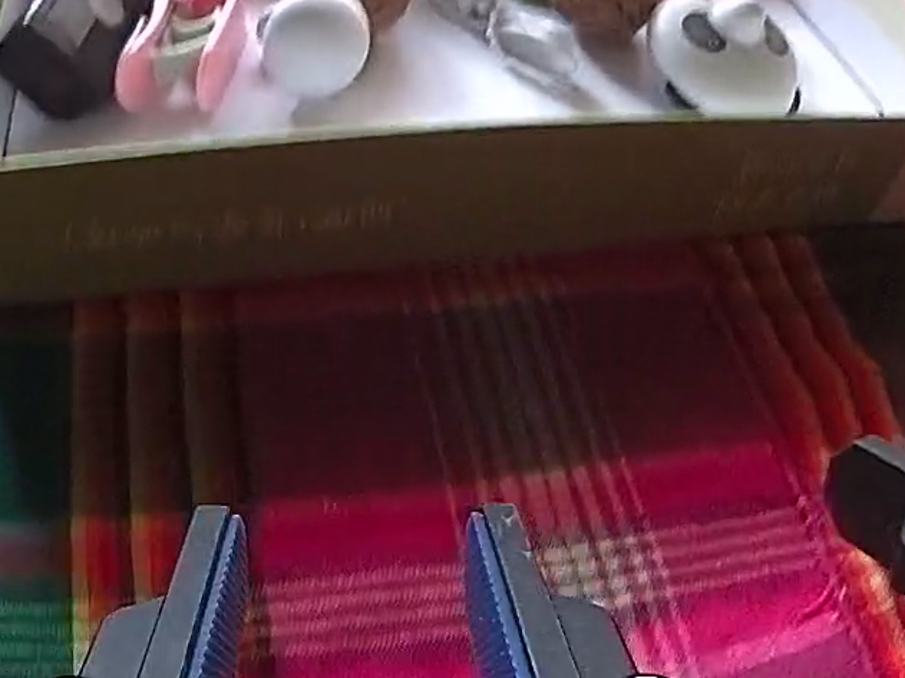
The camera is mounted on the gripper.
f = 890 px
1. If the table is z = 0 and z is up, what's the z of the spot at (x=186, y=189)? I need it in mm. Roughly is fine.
29 millimeters
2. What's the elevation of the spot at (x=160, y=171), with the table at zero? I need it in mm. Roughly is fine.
33 millimeters
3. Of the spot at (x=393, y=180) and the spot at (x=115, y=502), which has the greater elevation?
The spot at (x=393, y=180)
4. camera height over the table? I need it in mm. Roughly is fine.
131 millimeters
